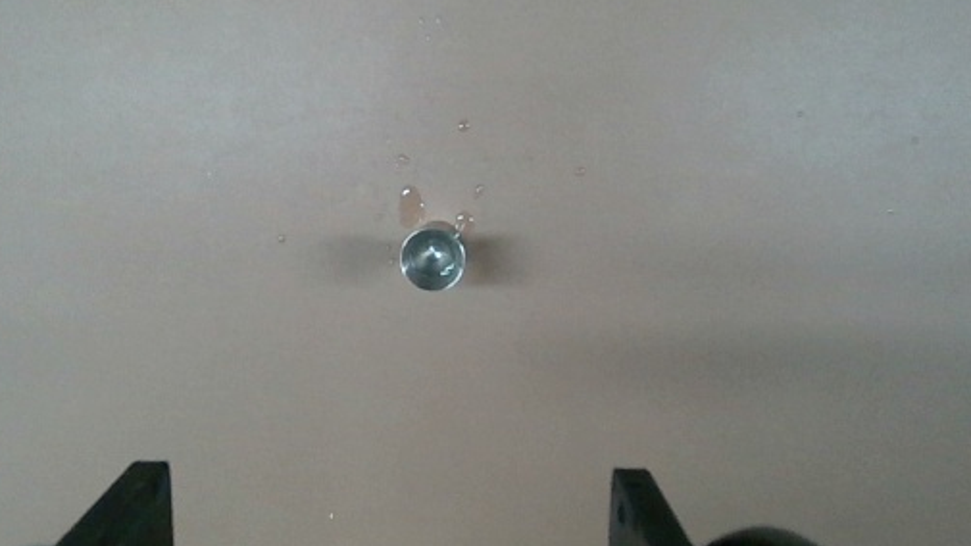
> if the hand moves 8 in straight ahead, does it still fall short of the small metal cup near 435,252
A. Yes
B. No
A
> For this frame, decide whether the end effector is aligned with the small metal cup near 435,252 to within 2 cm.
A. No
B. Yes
B
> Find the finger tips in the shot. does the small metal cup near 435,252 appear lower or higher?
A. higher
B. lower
A
